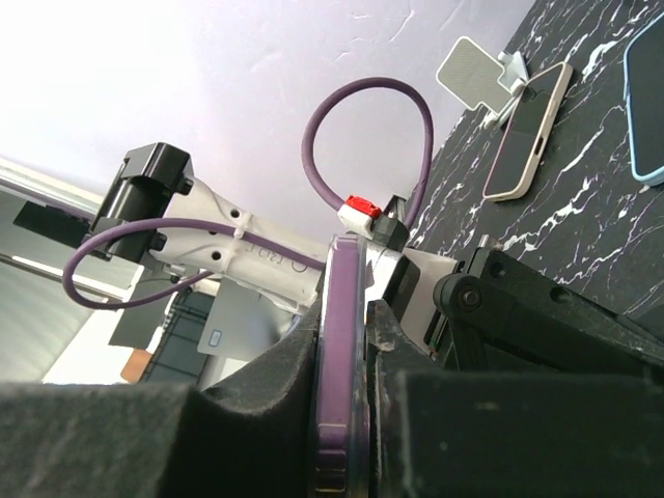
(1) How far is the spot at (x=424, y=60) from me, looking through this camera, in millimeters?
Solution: Somewhere near 715mm.
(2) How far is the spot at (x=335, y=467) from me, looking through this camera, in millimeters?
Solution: Somewhere near 77mm.
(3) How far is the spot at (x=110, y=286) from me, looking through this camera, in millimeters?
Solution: Somewhere near 3222mm.
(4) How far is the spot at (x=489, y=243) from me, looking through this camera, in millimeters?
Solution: Somewhere near 435mm.
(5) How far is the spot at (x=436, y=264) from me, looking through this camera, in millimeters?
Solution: Somewhere near 240mm.
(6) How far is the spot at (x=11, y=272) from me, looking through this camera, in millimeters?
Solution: Somewhere near 2886mm.
